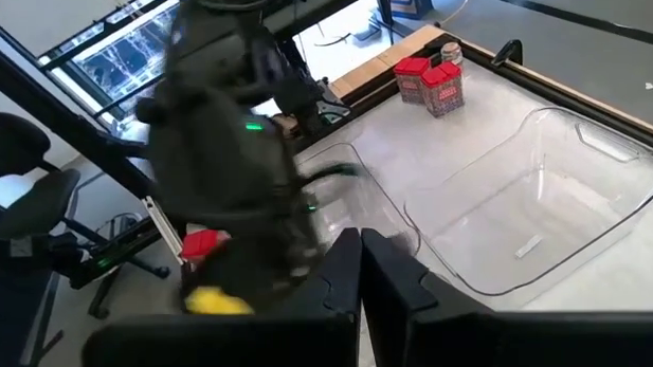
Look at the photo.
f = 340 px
How far into the scene is the point at (528, 297), counting from the camera in cm? A rough figure will do. Just the number.
42
distance from camera to the point at (86, 292) in cm? A rough figure will do. Just the number.
207
Estimate how far from the lens the point at (411, 283) is. I need it in cm. A rough figure will do. Just the number.
7
From where this photo was taken, how far away is the point at (337, 255) in cm? A rough figure will do. Just the number.
8
